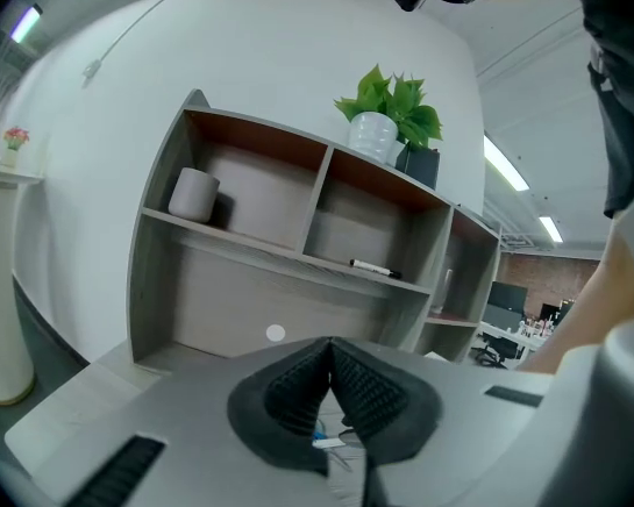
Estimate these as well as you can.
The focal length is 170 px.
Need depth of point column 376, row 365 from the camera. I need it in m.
Approximately 0.070 meters

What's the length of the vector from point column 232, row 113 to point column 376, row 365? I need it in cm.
Approximately 40.3 centimeters

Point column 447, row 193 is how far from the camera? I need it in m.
Approximately 0.479 meters

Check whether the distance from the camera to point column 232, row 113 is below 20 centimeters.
Nope

